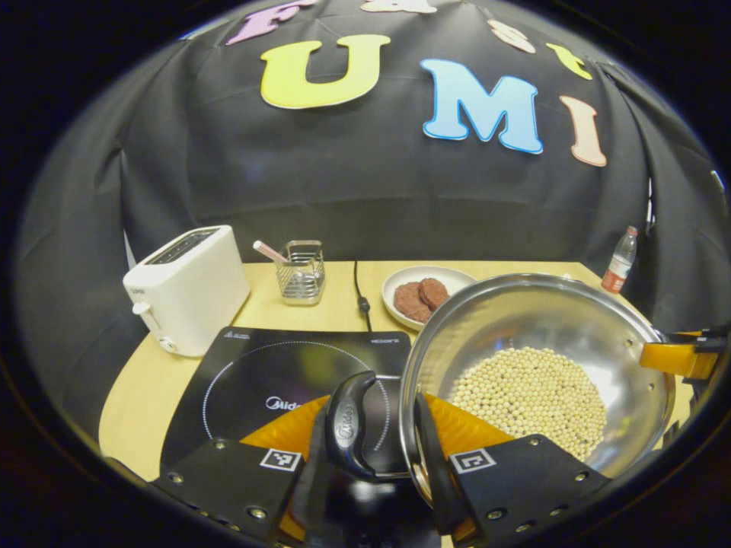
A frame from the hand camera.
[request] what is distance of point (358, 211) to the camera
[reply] approx. 0.628 m
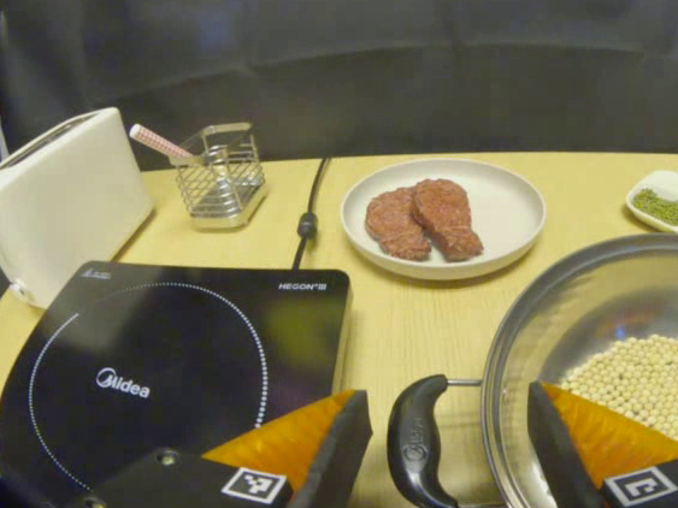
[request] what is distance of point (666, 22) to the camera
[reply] approx. 0.343 m
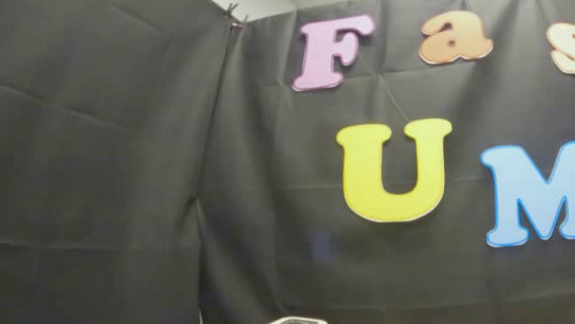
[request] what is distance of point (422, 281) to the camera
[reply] approx. 0.865 m
